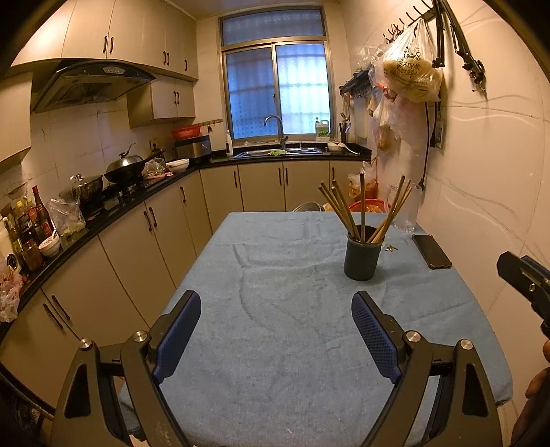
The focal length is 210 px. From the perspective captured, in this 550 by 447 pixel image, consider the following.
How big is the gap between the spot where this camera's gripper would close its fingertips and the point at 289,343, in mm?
229

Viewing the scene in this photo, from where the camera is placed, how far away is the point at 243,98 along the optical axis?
6.331ft

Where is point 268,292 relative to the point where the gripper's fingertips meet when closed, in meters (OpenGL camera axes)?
(-0.011, -0.080, -0.291)

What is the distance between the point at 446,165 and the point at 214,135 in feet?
6.894

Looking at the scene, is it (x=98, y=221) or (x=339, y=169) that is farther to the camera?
(x=339, y=169)

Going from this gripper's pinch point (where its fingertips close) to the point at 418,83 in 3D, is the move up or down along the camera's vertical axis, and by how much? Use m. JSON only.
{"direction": "up", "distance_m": 0.547}

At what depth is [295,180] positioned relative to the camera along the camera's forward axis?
163.1cm

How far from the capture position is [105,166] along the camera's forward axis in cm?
114.3

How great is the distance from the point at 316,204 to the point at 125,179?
1.214m

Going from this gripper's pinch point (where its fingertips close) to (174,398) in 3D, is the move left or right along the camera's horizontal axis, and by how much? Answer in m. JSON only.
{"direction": "left", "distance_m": 0.146}

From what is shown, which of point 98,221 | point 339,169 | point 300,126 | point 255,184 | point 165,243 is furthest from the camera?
point 300,126

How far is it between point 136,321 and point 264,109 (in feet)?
7.255

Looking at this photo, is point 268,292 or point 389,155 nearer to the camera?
point 268,292

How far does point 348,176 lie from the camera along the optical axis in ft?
4.623

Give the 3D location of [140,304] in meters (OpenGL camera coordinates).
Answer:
(-0.759, -0.387, -0.974)

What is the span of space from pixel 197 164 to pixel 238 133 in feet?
2.478

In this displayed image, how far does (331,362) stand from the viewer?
10.68 inches

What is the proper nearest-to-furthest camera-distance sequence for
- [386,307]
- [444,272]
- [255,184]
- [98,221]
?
[386,307] < [444,272] < [98,221] < [255,184]

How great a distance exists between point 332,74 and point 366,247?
2.086 metres

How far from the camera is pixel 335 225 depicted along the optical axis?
0.647m

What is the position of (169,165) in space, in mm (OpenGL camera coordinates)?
(-804, 541, -1411)

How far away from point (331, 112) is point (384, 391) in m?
2.249

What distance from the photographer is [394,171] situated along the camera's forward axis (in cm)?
103.2

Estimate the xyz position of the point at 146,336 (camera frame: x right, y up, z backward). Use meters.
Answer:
(-0.054, -0.042, -0.069)

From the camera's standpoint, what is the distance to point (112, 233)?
80.2 centimetres

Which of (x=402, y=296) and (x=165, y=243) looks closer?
(x=402, y=296)

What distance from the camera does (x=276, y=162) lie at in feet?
5.156
